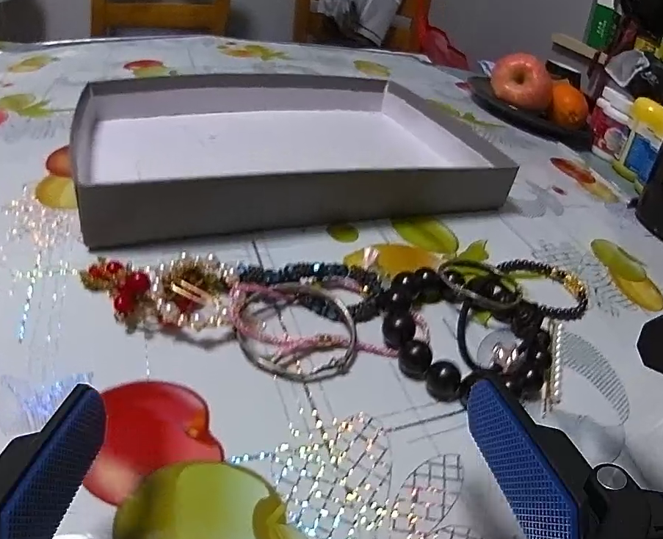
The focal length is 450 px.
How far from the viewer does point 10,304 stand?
167 mm

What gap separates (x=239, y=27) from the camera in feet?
4.236

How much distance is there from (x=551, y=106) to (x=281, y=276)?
531 millimetres

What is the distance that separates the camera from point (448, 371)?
17.4 centimetres

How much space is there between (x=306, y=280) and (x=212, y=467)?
10.1 cm

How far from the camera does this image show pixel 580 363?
21.0cm

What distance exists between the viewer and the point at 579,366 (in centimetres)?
20.8

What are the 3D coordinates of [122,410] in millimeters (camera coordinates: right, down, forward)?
(-74, 51, 144)

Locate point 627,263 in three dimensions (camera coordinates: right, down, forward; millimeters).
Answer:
(243, -3, 312)

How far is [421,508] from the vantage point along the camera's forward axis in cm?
13.7

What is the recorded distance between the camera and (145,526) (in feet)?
0.373

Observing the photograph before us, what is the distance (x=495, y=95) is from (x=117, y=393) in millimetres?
576

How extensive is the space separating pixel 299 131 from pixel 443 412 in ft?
0.898

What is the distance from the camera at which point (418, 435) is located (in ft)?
0.533

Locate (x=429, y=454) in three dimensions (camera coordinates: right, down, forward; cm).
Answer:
(3.7, 6.8, 15.6)

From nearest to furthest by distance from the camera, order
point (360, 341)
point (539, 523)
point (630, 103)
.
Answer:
point (539, 523), point (360, 341), point (630, 103)

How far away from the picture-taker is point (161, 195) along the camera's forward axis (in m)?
0.204

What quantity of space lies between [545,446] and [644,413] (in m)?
0.163

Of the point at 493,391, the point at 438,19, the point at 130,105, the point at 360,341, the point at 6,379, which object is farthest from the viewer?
the point at 438,19

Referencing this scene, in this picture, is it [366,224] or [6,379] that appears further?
[366,224]

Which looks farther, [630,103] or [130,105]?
[630,103]

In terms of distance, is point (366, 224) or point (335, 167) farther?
point (335, 167)
